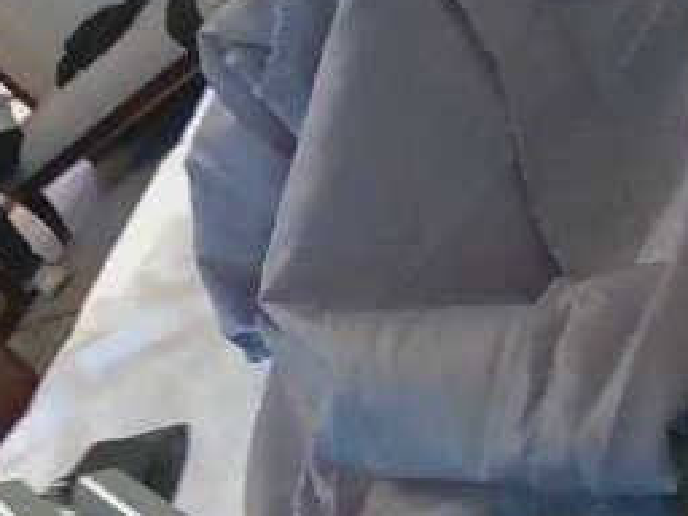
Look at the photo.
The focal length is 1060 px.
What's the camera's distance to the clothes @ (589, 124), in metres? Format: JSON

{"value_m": 0.304}

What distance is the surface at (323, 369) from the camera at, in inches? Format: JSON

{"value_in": 10.7}

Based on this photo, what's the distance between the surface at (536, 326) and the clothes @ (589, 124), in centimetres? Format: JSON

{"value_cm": 8.4}

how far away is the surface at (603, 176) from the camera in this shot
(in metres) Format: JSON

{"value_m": 0.298}

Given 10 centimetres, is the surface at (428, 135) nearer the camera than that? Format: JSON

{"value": false}

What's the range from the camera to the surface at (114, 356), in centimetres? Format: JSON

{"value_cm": 64.0}

